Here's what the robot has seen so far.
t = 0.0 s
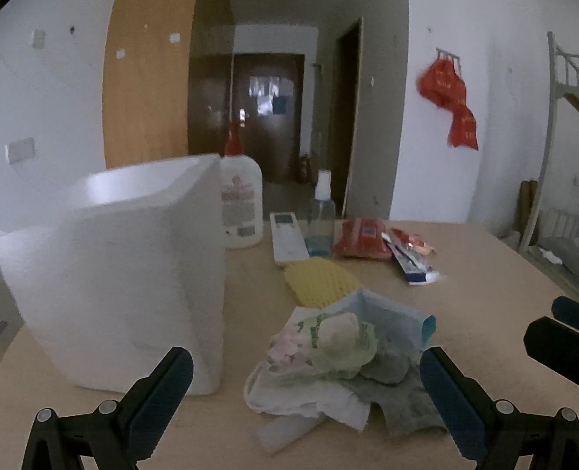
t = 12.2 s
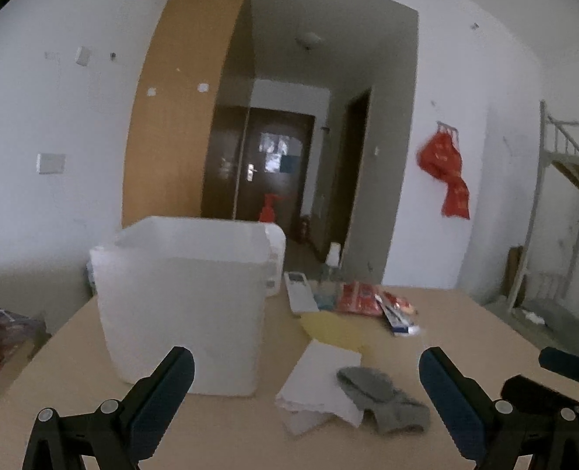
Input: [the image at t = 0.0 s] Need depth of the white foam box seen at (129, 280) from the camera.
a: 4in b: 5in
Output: b
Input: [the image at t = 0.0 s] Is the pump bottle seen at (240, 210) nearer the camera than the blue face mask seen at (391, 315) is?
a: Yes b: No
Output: b
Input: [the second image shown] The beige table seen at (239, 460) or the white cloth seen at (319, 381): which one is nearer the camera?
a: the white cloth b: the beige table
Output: b
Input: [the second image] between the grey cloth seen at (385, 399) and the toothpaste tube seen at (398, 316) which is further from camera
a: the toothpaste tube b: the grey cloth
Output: a
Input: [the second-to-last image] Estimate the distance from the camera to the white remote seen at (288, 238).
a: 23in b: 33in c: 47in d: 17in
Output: d
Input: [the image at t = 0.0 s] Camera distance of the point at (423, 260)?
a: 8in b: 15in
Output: b
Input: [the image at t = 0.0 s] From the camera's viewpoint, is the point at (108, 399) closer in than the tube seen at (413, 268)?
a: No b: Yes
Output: b
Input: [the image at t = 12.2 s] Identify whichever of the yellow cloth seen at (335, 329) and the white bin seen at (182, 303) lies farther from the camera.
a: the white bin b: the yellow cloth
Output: b
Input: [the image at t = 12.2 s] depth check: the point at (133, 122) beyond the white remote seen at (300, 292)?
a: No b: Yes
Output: b
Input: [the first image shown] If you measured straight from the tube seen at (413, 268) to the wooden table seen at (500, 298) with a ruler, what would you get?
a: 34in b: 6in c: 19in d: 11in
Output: b
